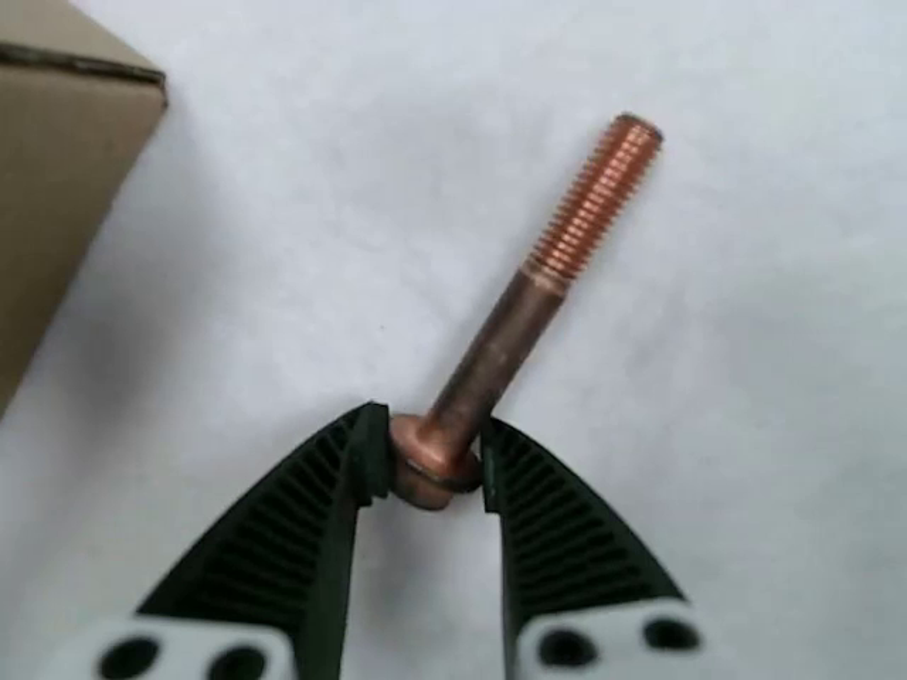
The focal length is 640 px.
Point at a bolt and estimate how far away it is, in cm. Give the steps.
Location: (525, 303)
Opposite edges: (408, 500), (620, 115)
Apparent size = sqrt((620 - 408)**2 + (500 - 115)**2) = 440 px
True size ~ 8.1 cm
Depth = focal length * true size / apparent size = 640 * 8.1 / 440 = 11.8 cm
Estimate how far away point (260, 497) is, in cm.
10.2
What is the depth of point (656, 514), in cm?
13.2
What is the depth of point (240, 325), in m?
0.130
